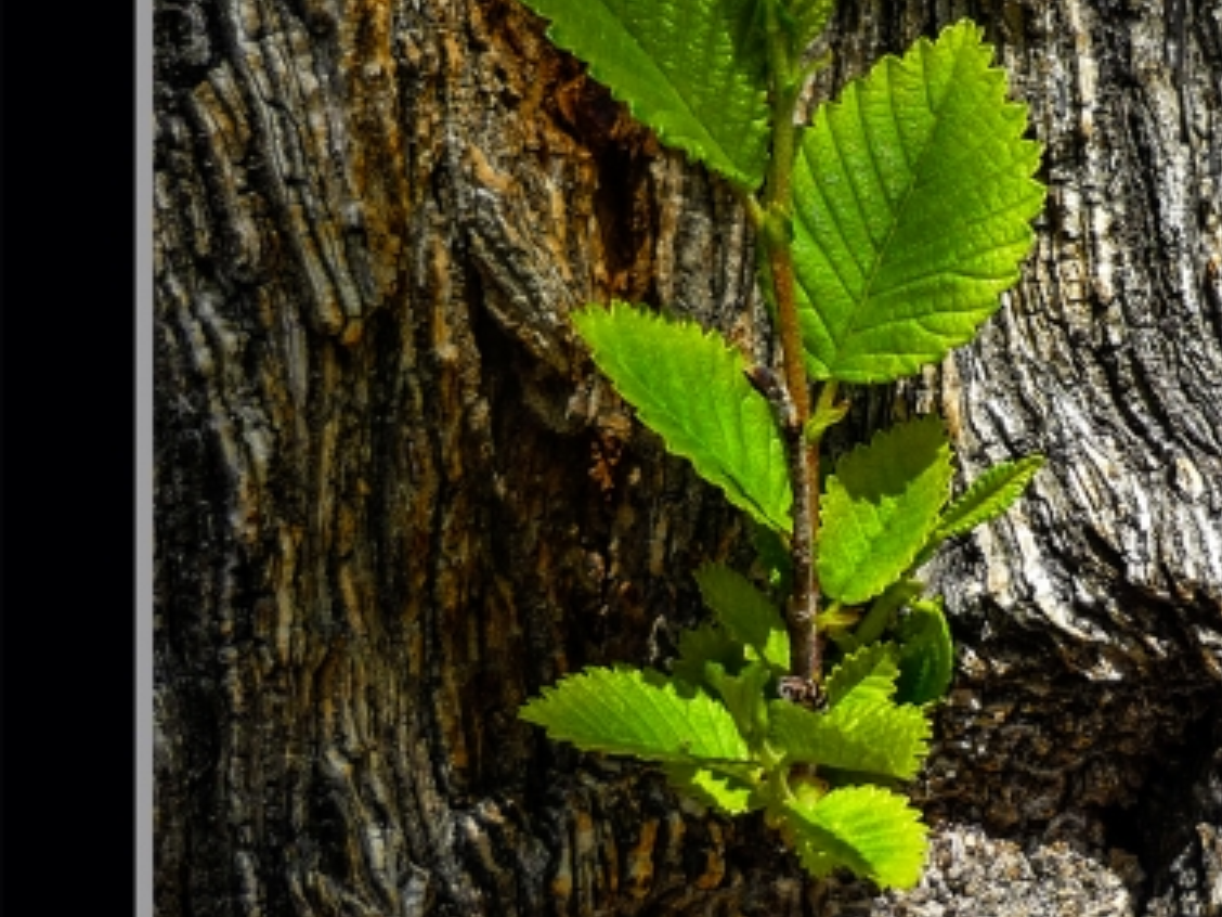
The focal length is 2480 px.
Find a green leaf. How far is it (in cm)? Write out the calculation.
Position in the image: (911, 209)
Endpoints: (856, 382), (970, 24)
Size in pixels = sqrt((970 - 856)**2 + (382 - 24)**2) = 376 px
True size ~ 5.4 cm
Distance from the camera = focal length * true size / size in pixels = 2480 * 5.4 / 376 = 35.6 cm
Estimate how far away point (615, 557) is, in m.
0.407
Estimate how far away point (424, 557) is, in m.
0.402
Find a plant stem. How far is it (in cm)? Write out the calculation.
Position in the image: (794, 382)
Endpoints: (775, 43), (807, 681)
Size in pixels = sqrt((807 - 775)**2 + (681 - 43)**2) = 639 px
True size ~ 9.5 cm
Distance from the camera = focal length * true size / size in pixels = 2480 * 9.5 / 639 = 36.9 cm
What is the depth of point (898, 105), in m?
0.352
